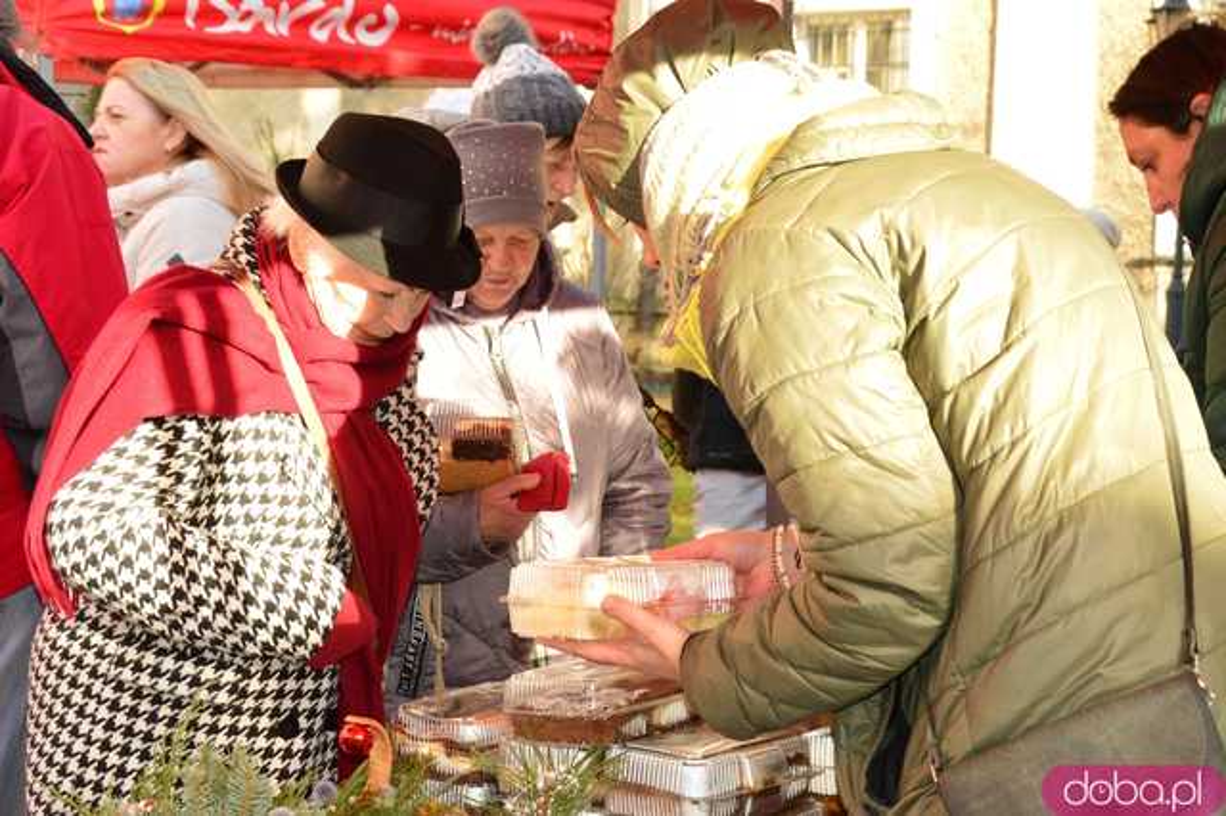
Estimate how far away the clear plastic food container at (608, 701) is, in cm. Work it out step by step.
Edge pixels: (502, 712), (691, 712)
Physical size: about 22.5 cm
Size in the image = 691 - 502 = 189 px
Focal length: about 1760 px
Distance = focal length * physical size / size in the image = 1760 * 22.5 / 189 = 209.5 cm
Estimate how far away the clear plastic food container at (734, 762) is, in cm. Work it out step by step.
Edge pixels: (611, 762), (831, 762)
Physical size: about 25.0 cm
Size in the image = 831 - 611 = 220 px
Distance = focal length * physical size / size in the image = 1760 * 25.0 / 220 = 200.0 cm
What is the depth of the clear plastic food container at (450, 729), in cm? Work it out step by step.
Edge pixels: (393, 729), (506, 729)
Physical size: about 14.1 cm
Size in the image = 506 - 393 = 113 px
Distance = focal length * physical size / size in the image = 1760 * 14.1 / 113 = 219.6 cm
